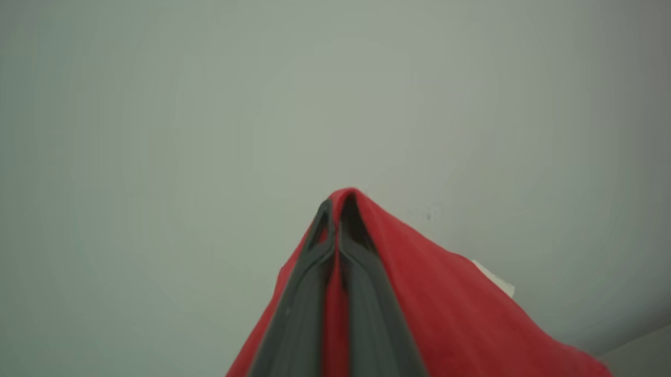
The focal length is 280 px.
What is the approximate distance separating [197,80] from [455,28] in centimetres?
39.0

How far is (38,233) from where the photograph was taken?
374 mm

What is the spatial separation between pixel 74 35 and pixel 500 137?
0.64 metres

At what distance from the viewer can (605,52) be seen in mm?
446

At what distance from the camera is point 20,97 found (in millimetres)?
364

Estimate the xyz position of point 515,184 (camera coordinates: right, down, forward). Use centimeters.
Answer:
(27.9, -0.6, 44.1)

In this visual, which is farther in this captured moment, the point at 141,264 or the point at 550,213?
the point at 550,213

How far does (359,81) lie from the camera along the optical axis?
1.350 feet

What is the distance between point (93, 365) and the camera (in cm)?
39.0

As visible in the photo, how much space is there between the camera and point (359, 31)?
408 millimetres

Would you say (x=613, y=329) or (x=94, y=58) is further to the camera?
(x=613, y=329)

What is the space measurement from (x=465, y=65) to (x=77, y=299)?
664 millimetres

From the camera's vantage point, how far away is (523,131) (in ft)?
1.44

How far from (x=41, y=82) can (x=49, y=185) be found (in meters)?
0.15

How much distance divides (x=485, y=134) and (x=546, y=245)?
20.7cm

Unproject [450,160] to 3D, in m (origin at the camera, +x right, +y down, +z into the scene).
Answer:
(0.173, -0.042, 0.429)

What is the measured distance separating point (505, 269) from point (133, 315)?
22.09 inches

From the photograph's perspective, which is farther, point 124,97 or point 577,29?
point 577,29

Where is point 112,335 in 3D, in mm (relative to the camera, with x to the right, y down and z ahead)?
(-321, 212, 391)

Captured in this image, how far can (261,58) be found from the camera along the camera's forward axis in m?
0.40

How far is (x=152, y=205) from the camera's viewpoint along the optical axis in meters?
0.39
